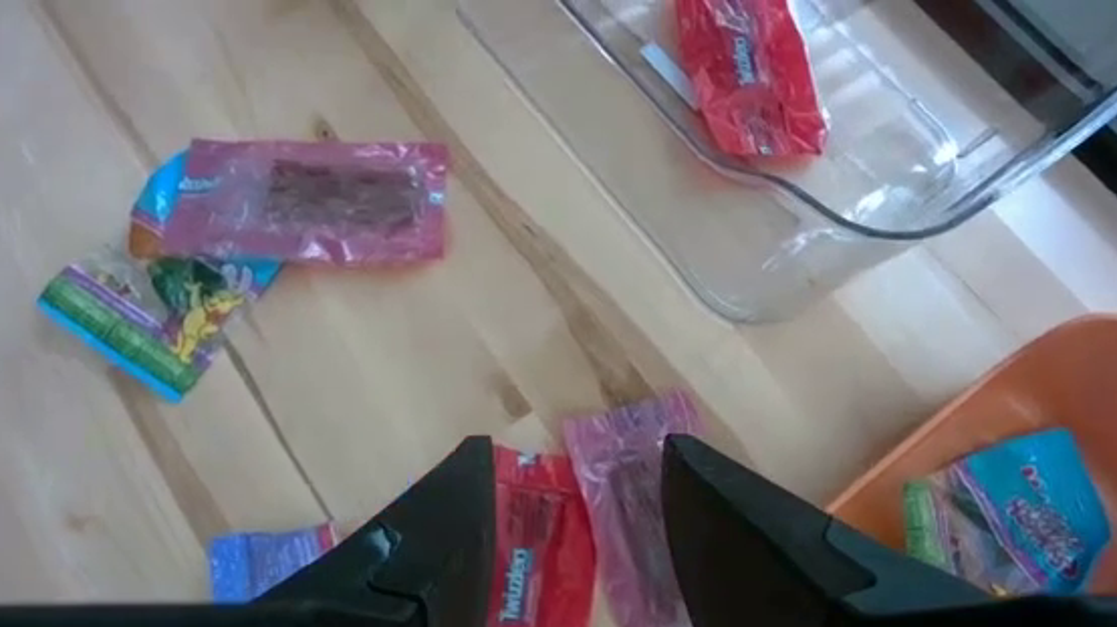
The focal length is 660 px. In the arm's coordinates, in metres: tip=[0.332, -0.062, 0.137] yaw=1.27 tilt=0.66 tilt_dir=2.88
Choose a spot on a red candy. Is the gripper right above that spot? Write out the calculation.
Red candy: at (533, 587)
Going straight down, the gripper lands at: (575, 524)
Gap right in the image ≈ -0.016 m
Gap up in the image ≈ -0.022 m
Image right, in the arm's axes = (cos(yaw), sin(yaw)) = (cos(1.27), sin(1.27)) = (0.296, 0.955)
Image up, in the arm's axes = (-sin(yaw), cos(yaw)) = (-0.955, 0.296)
Move = gap right × image right + gap up × image up = -0.016 × (0.296, 0.955) + (-0.022) × (-0.955, 0.296) = (0.016, -0.022) m
New position = tip + move = (0.332, -0.062) + (0.016, -0.022) = (0.348, -0.084) m
Distance to move = √(0.016² + (-0.022)²) = 0.027 m
Lined up (within 0.02 m)? 0.027 ≥ 0.02, so no
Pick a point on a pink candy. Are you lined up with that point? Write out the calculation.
Pink candy: at (636, 533)
Going straight down, the gripper lands at: (575, 524)
Gap right in the image ≈ 0.022 m
Gap up in the image ≈ -0.003 m
Image right, in the arm's axes = (cos(yaw), sin(yaw)) = (cos(1.27), sin(1.27)) = (0.296, 0.955)
Image up, in the arm's axes = (-sin(yaw), cos(yaw)) = (-0.955, 0.296)
Move = gap right × image right + gap up × image up = 0.022 × (0.296, 0.955) + (-0.003) × (-0.955, 0.296) = (0.009, 0.020) m
New position = tip + move = (0.332, -0.062) + (0.009, 0.020) = (0.341, -0.042) m
Distance to move = √(0.009² + 0.020²) = 0.022 m
Lined up (within 0.02 m)? 0.022 ≥ 0.02, so no
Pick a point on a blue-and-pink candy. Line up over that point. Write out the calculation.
Blue-and-pink candy: at (1021, 507)
Going straight down, the gripper lands at: (575, 524)
Gap right in the image ≈ 0.165 m
Gap up in the image ≈ 0.006 m
Image right, in the arm's axes = (cos(yaw), sin(yaw)) = (cos(1.27), sin(1.27)) = (0.296, 0.955)
Image up, in the arm's axes = (-sin(yaw), cos(yaw)) = (-0.955, 0.296)
Move = gap right × image right + gap up × image up = 0.165 × (0.296, 0.955) + 0.006 × (-0.955, 0.296) = (0.043, 0.159) m
New position = tip + move = (0.332, -0.062) + (0.043, 0.159) = (0.375, 0.097) m
Distance to move = √(0.043² + 0.159²) = 0.165 m
Lined up to begin with (within 0.02 m)? 0.165 ≥ 0.02, so no
